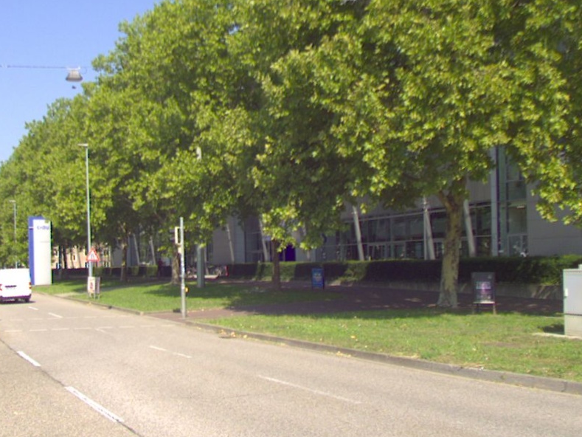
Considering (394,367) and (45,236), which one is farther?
(45,236)

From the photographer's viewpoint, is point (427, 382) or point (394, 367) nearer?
point (427, 382)

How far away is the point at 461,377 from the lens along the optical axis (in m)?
12.1

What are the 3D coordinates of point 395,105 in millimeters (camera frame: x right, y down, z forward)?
(2670, -2877, 20355)

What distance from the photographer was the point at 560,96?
18.1 metres

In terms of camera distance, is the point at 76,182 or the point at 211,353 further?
the point at 76,182

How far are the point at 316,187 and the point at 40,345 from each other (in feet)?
30.9

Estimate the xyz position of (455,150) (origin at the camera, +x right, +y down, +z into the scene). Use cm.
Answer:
(400, -161, 1942)

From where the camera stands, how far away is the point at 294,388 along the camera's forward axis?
10617 mm

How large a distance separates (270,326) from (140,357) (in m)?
6.59

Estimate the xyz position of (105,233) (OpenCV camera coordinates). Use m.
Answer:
(-12.41, 0.93, 48.04)

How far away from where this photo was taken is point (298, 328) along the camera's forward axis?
19.8m

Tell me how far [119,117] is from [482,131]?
98.2ft

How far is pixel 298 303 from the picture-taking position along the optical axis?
31.7 metres

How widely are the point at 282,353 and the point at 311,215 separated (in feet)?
22.4

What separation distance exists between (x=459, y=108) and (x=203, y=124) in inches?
572

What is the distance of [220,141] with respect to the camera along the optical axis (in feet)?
95.8

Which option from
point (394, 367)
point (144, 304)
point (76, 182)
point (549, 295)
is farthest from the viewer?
point (76, 182)

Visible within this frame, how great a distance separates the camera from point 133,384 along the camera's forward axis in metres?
11.1

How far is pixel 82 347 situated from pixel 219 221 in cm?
1896

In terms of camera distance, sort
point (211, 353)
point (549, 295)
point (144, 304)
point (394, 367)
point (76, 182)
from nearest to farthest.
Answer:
point (394, 367) < point (211, 353) < point (549, 295) < point (144, 304) < point (76, 182)

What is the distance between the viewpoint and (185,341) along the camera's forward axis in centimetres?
1903

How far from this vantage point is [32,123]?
68615mm
